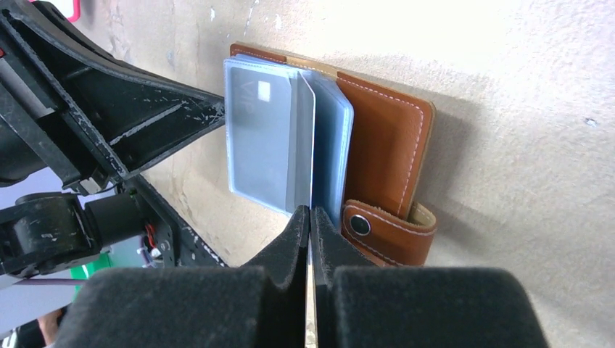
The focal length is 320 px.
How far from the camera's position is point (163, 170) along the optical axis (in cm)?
37.2

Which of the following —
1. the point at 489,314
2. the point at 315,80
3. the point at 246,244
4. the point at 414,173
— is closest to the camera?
the point at 489,314

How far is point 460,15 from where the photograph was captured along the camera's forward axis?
115 millimetres

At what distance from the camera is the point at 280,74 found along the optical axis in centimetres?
17.0

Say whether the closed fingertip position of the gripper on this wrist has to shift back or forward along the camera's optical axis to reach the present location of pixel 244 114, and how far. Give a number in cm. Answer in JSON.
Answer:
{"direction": "forward", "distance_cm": 4.7}

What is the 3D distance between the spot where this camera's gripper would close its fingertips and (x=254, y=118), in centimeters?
7.6

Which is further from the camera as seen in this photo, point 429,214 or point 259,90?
point 259,90

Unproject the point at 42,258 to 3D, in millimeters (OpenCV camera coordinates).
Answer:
(-283, 82, 324)

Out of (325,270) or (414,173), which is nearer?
(325,270)

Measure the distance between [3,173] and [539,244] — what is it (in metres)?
0.262

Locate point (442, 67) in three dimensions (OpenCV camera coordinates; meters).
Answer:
(0.051, -0.045, 0.125)

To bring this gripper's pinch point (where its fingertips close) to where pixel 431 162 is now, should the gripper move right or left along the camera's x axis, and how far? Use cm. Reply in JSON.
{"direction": "right", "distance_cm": 5.4}

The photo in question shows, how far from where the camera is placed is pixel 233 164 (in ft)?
0.715

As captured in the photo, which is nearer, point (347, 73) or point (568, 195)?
point (568, 195)

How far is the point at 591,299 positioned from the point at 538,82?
0.079m

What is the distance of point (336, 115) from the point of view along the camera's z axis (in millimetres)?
141

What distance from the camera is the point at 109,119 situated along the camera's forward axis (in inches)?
7.25

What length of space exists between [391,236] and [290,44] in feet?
0.390

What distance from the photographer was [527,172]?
4.49 inches

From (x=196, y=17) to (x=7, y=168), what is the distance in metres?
0.155

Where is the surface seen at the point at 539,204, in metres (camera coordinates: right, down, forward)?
(0.083, 0.009, 0.114)

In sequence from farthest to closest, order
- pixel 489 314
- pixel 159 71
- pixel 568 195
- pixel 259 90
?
1. pixel 159 71
2. pixel 259 90
3. pixel 568 195
4. pixel 489 314

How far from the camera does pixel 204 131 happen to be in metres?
0.209

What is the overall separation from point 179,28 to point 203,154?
10.6 centimetres

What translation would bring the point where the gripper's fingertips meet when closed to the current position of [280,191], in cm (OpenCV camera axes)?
(-1.9, -0.8, 5.1)

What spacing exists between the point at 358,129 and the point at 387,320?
0.125 metres

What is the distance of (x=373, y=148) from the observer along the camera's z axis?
0.146 meters
